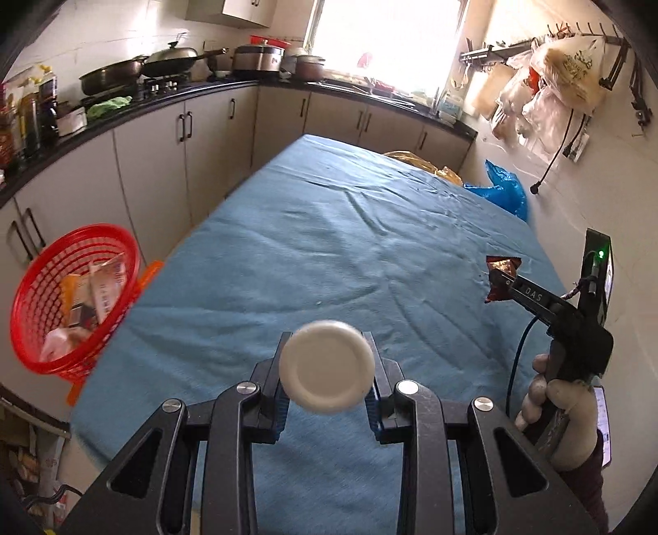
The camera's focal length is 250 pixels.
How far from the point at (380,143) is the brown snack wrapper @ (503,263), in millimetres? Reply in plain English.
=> Between the brown snack wrapper @ (503,263) and the point at (380,143), the distance is 1430 mm.
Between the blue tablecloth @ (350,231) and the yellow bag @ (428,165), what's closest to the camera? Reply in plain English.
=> In this photo, of the blue tablecloth @ (350,231) and the yellow bag @ (428,165), the one closer to the camera is the blue tablecloth.
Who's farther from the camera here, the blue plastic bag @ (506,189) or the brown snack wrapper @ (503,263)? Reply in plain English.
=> As for the blue plastic bag @ (506,189) and the brown snack wrapper @ (503,263), the farther away is the blue plastic bag.
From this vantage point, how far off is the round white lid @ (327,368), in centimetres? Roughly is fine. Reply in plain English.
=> Measured from the camera, the round white lid @ (327,368) is 7 cm away.
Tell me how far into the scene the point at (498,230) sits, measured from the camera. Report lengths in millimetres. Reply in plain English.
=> From the viewpoint of this photo, the point at (498,230) is 474 mm away.
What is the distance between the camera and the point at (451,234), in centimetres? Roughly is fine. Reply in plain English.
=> The point at (451,234) lies at roughly 39 cm from the camera.
